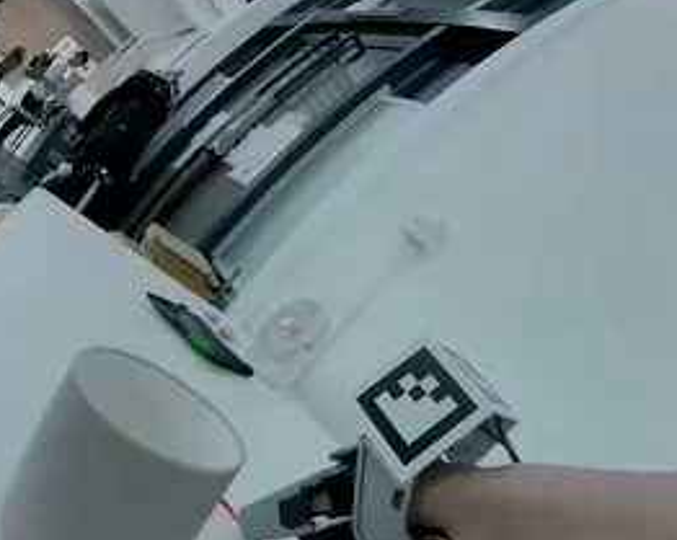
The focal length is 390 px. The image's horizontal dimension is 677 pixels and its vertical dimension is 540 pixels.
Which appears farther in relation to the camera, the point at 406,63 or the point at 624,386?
the point at 406,63

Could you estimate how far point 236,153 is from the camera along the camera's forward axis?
2673 millimetres

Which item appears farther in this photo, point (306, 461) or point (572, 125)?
point (572, 125)

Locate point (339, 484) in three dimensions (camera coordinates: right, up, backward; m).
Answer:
(-0.006, -0.123, -0.211)

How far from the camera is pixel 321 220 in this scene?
4.007ft

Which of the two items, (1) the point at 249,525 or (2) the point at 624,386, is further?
(2) the point at 624,386

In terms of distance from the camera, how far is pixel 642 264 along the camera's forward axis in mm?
672

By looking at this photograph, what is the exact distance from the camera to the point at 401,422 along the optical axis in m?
0.198

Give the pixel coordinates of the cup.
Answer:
(114, 489)

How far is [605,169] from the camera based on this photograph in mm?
859

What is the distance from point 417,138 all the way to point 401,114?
0.943 m

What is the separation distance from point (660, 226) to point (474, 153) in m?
0.544

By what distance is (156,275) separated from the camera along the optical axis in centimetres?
93.6

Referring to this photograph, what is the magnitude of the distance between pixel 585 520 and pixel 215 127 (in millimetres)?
3255

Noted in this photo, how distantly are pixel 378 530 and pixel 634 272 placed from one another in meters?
0.780

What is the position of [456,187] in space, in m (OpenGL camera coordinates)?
(0.297, 0.230, -1.050)

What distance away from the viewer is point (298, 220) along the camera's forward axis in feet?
6.479

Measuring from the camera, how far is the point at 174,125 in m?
3.629
